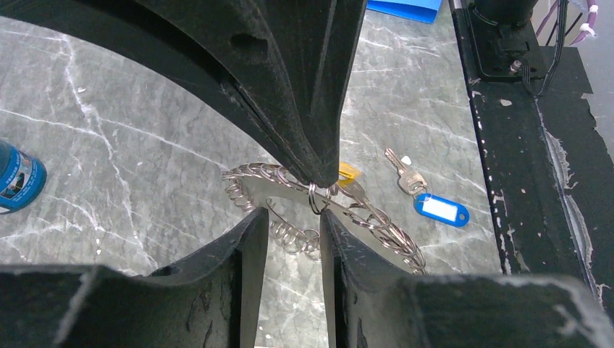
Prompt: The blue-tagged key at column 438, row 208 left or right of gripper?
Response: right

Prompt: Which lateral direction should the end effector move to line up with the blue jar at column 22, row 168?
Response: left

